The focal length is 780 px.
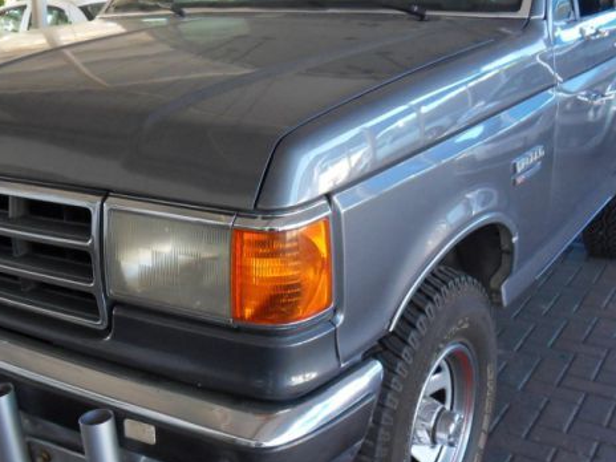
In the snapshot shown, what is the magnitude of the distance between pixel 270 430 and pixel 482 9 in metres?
1.79

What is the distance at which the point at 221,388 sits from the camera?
1668mm

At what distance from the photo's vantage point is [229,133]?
1.65 metres

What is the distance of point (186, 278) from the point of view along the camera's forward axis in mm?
1654

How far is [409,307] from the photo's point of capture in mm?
2083

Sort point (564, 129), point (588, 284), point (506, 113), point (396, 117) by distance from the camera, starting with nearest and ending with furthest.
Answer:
point (396, 117) < point (506, 113) < point (564, 129) < point (588, 284)

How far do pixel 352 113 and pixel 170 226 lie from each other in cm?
49

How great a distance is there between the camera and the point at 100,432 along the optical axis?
1.62m

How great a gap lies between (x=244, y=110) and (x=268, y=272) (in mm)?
387

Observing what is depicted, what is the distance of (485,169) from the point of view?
2.31 meters

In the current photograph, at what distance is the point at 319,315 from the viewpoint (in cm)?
168

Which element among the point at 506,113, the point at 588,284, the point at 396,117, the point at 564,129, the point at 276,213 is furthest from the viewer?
the point at 588,284

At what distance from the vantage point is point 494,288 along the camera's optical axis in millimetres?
2698

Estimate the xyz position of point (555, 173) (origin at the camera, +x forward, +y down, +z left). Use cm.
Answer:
(294, -21, -91)

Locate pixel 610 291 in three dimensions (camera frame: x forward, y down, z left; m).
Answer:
(4.43, 0.33, -1.65)

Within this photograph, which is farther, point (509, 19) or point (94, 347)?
point (509, 19)

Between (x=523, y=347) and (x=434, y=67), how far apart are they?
6.72 ft

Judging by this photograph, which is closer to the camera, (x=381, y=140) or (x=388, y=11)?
(x=381, y=140)

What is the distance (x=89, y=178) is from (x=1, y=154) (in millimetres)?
279

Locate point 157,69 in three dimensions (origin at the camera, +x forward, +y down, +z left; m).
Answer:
(2.10, -0.44, 0.41)

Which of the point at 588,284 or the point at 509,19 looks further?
the point at 588,284

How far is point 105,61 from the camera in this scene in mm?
2245

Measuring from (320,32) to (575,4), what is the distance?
1.11 meters
